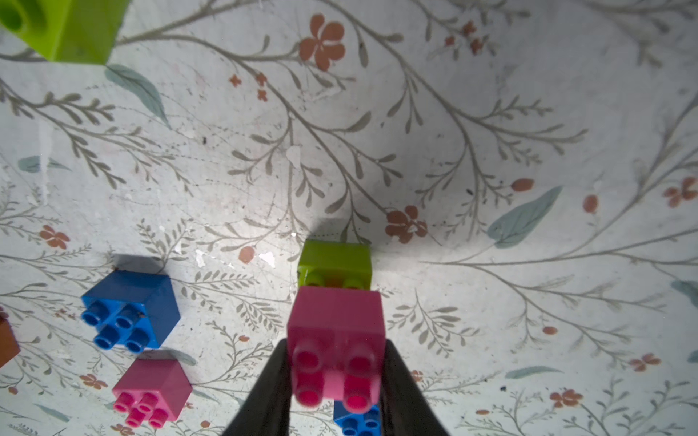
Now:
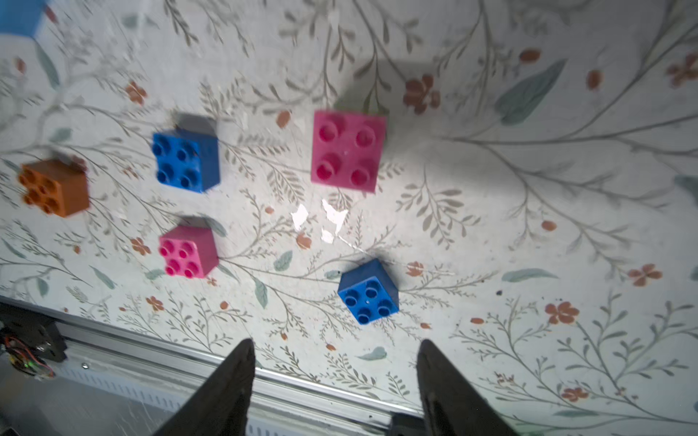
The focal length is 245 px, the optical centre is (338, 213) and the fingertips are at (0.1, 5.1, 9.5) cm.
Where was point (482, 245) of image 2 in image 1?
[483, 351]
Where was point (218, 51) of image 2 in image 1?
[153, 192]
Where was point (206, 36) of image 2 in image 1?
[135, 177]
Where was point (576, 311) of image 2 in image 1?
[580, 396]
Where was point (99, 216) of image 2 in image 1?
[33, 357]
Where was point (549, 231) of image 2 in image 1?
[550, 335]
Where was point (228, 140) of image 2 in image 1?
[183, 277]
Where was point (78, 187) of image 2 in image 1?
[5, 335]
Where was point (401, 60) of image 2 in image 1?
[379, 194]
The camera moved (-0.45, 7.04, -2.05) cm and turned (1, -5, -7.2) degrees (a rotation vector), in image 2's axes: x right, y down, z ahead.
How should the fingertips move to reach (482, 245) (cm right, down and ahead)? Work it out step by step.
Same point in image 1: (483, 351)
Lens distortion: small
Without the rotation = (483, 351) rotated by (-1, 5, 7.2) degrees = (495, 384)
Shift in y = 384 - 245 = 139 px
Pixels from centre = 384 - 213 = 171 px
Depth = (focal length * move down - pixels from centre * move ahead) / shift = (245 * 7.04 - 171 * (-2.05)) / 139 = (1724.8 - (-350.55)) / 139 = 2075.35 / 139 = 14.9 cm
Right of the camera ≈ 8.8 cm
Down from the camera ≈ 1.8 cm
Offset = (right, down, depth) - fingertips = (8.8, 1.8, 14.9) - (0.1, 5.1, 9.5) = (8.7, -3.3, 5.4) cm
Would the fingertips close on that exact spot? no
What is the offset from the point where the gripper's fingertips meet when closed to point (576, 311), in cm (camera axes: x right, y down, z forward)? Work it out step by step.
Same point in image 1: (580, 396)
Lens distortion: small
Without the rotation = (580, 396) rotated by (-1, 5, 7.2) degrees = (601, 454)
Shift in y = 454 - 311 = 143 px
Pixels from centre = 454 - 213 = 241 px
Depth = (focal length * move down - pixels from centre * move ahead) / shift = (245 * 7.04 - 241 * (-2.05)) / 143 = (1724.8 - (-494.05)) / 143 = 2218.85 / 143 = 15.5 cm
Right of the camera ≈ 15.1 cm
Down from the camera ≈ 5.8 cm
Offset = (right, down, depth) - fingertips = (15.1, 5.8, 15.5) - (0.1, 5.1, 9.5) = (15.0, 0.7, 6.0) cm
Would the fingertips close on that exact spot? no
